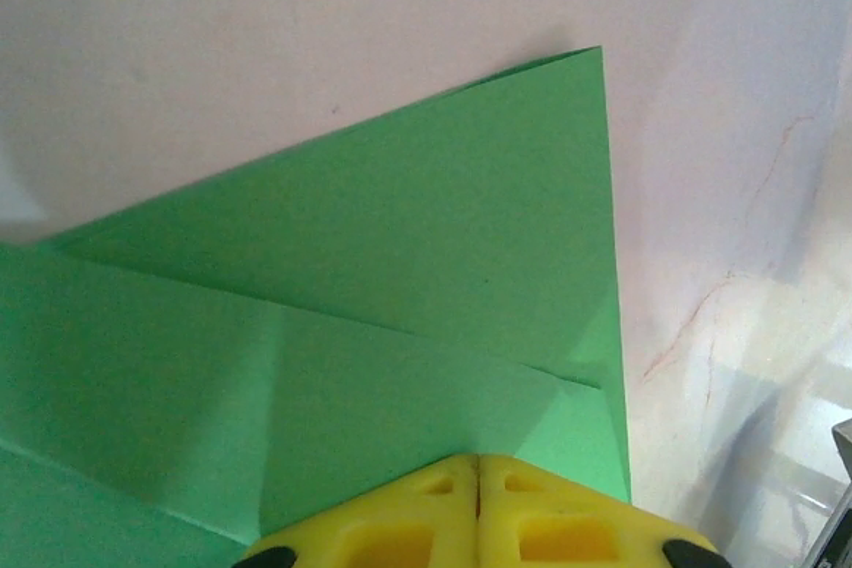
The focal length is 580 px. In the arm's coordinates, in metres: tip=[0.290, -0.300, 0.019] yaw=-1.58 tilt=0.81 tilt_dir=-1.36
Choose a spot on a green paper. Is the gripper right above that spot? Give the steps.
Green paper: at (397, 287)
Where the gripper would land: (472, 480)
Gap right in the image ≈ -0.014 m
Gap up in the image ≈ 0.038 m
Image right, in the arm's axes = (cos(yaw), sin(yaw)) = (cos(-1.58), sin(-1.58)) = (-0.009, -1.000)
Image up, in the arm's axes = (-sin(yaw), cos(yaw)) = (1.000, -0.009)
Move = gap right · image right + gap up · image up = -0.014 · (-0.009, -1.000) + 0.038 · (1.000, -0.009) = (0.038, 0.014) m
Target = tip + move = (0.290, -0.300) + (0.038, 0.014) = (0.328, -0.286) m
Distance to move = √(0.038² + 0.014²) = 0.040 m
Lined up (within 0.02 m)? 0.040 ≥ 0.02, so no
